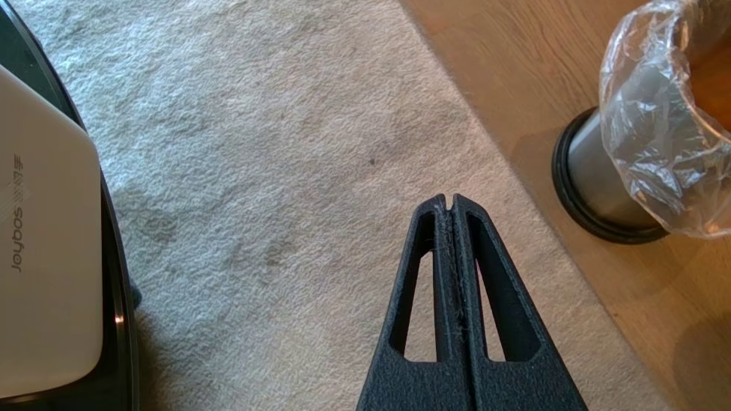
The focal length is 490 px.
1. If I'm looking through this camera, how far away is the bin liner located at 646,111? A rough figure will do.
About 48 cm
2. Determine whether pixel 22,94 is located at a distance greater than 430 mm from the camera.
Nope
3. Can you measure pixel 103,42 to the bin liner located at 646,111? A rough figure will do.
About 82 cm
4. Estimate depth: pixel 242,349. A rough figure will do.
About 69 cm
